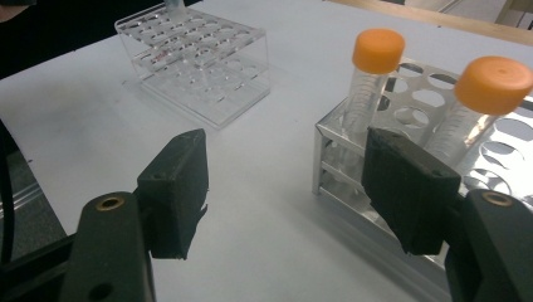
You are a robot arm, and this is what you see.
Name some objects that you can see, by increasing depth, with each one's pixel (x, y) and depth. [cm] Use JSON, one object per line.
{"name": "orange-capped plastic tube", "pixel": [494, 86], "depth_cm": 9.2}
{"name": "orange-capped plastic tube", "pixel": [376, 50], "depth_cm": 11.5}
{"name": "metal test tube rack", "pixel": [411, 120], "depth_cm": 16.0}
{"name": "clear plastic tube rack", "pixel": [208, 39], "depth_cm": 26.8}

